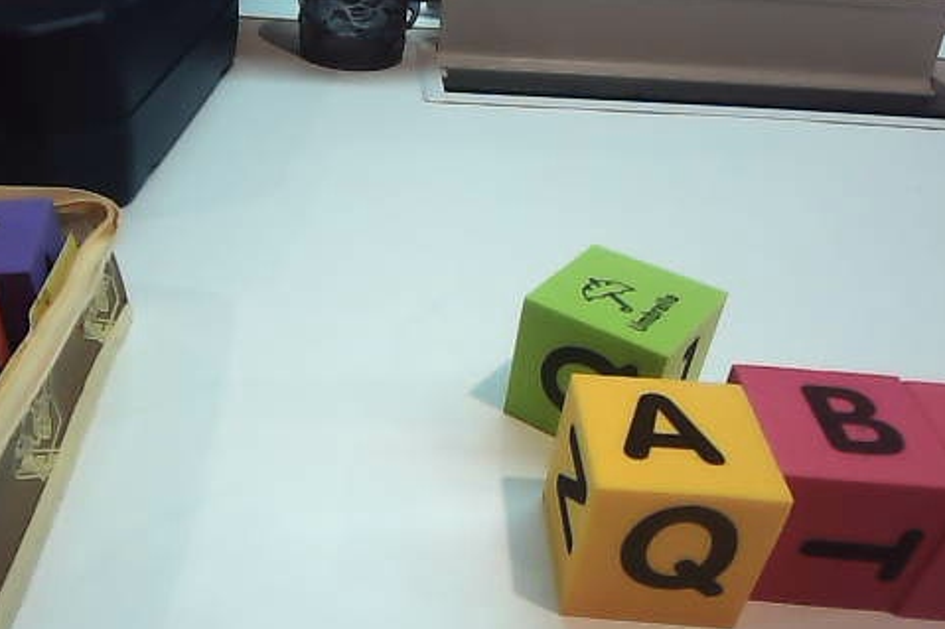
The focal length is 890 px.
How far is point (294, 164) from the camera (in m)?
0.492
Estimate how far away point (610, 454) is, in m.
0.238
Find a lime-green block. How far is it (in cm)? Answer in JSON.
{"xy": [612, 314], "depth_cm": 29.4}
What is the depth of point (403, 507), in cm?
28.9
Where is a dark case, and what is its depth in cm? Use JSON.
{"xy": [60, 68], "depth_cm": 38.3}
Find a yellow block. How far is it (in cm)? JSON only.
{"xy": [669, 499], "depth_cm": 22.9}
